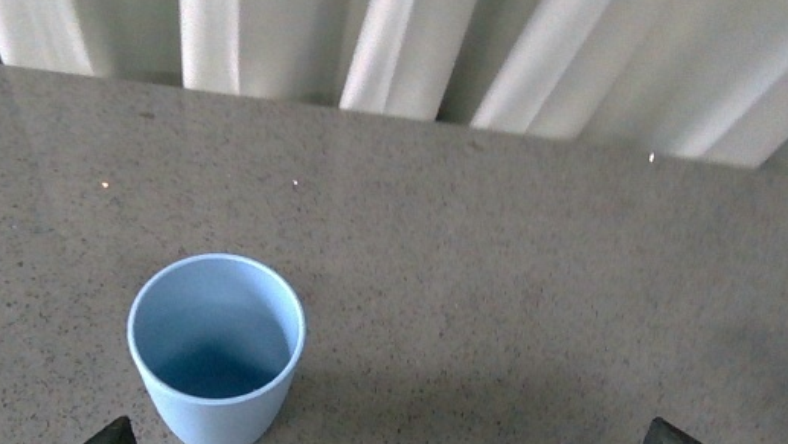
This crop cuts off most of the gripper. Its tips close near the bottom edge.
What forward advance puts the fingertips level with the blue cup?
203 mm
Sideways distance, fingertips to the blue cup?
Left by 70 mm
